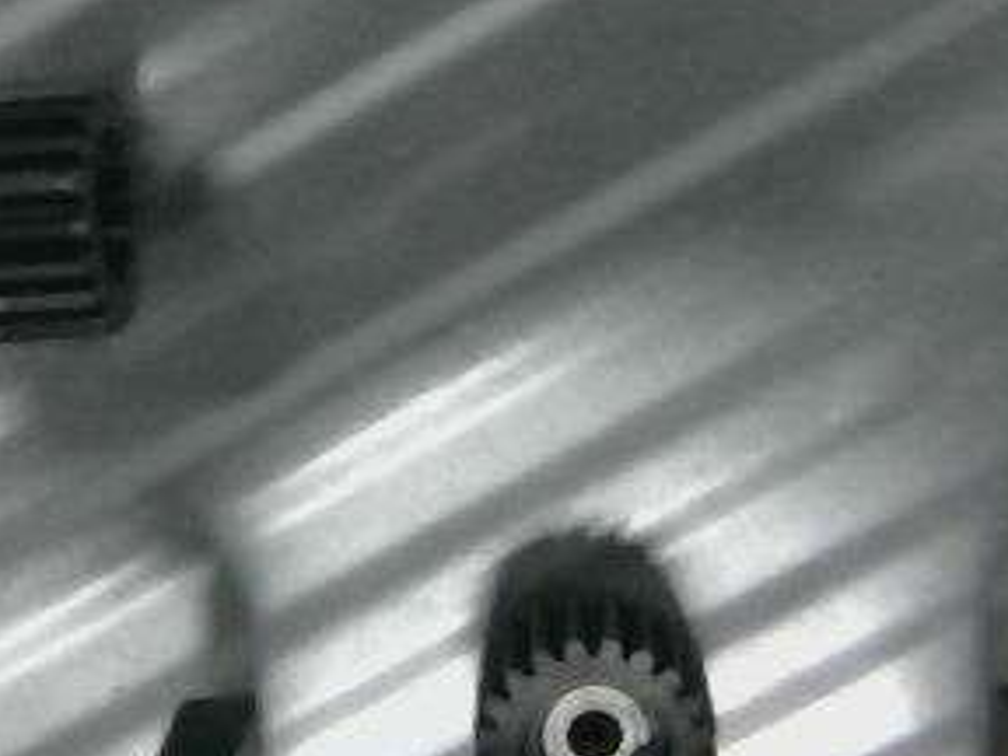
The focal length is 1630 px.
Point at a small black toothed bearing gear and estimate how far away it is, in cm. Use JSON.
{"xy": [600, 736], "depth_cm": 14.6}
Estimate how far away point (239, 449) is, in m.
0.152
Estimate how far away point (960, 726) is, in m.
0.155
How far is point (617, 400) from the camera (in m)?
0.151
